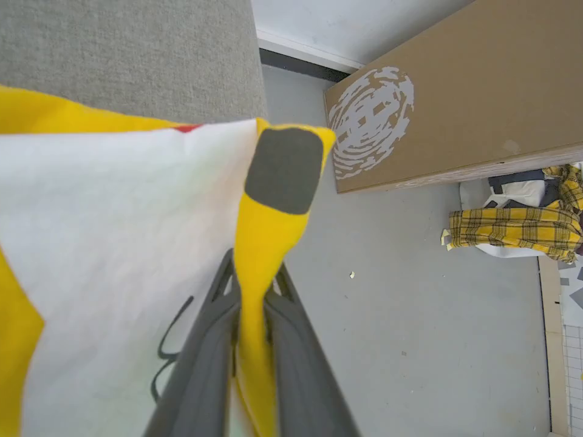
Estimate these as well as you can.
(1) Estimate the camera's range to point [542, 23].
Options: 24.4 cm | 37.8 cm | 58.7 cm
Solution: 37.8 cm
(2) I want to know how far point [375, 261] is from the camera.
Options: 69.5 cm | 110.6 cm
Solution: 69.5 cm
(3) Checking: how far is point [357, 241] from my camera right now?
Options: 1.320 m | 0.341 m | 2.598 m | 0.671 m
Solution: 0.671 m
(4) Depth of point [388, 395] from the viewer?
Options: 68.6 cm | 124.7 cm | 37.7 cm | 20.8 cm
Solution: 68.6 cm
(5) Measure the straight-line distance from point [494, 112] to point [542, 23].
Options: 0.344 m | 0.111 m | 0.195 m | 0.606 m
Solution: 0.111 m
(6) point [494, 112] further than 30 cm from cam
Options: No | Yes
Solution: Yes
